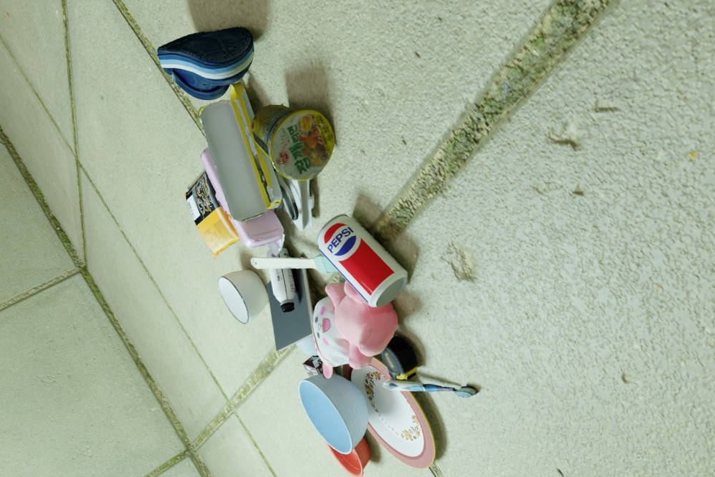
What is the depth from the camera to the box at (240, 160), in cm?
105.6
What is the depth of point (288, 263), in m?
1.126
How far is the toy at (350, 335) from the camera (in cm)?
104.9
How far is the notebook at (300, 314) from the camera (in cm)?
124.3
